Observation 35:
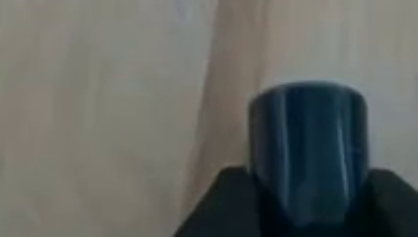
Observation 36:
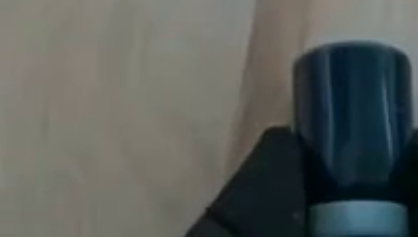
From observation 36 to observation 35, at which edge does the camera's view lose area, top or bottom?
Bottom
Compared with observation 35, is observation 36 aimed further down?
Yes
